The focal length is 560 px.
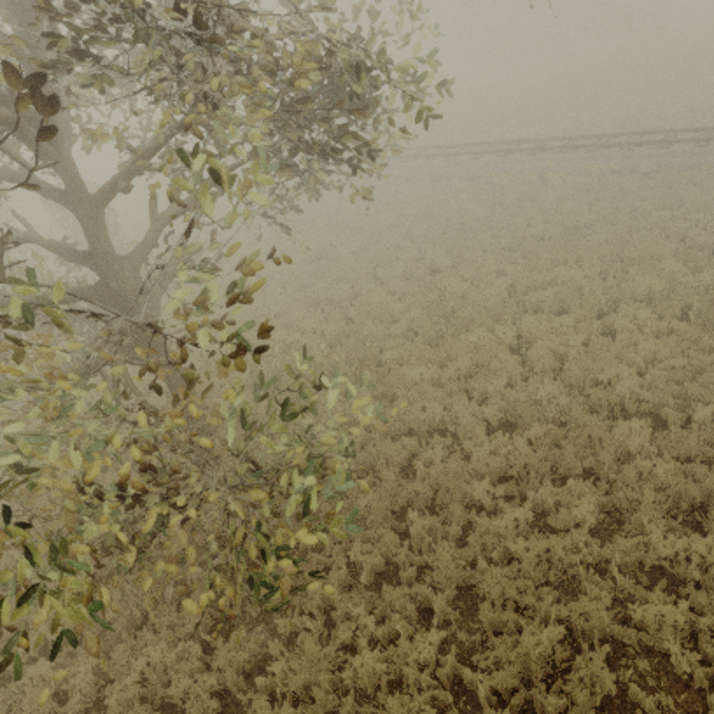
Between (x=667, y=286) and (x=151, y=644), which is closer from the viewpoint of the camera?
(x=151, y=644)

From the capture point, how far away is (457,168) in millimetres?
23770

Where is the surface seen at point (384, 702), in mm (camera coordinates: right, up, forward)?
(279, -3567, 6226)

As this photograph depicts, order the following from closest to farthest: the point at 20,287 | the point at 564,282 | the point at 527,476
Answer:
the point at 20,287, the point at 527,476, the point at 564,282

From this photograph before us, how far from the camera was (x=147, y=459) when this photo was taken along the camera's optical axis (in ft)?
19.0

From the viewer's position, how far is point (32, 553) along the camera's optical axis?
3.01m

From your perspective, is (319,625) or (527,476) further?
(527,476)

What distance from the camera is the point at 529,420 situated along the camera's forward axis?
9805 millimetres

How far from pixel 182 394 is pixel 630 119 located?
27802 millimetres

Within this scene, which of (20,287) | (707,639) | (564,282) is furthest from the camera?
(564,282)

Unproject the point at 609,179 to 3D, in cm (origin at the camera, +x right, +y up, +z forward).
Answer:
(872, 621, 1888)

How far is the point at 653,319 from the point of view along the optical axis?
11.5 metres

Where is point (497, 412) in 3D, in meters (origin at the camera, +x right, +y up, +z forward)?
(2.52, -0.93, 10.22)

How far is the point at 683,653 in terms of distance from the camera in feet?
21.9

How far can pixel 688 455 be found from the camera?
8.68 metres

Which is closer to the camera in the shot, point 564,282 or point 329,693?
point 329,693

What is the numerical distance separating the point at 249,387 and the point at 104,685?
19.7 feet

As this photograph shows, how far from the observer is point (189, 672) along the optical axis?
6.81 m
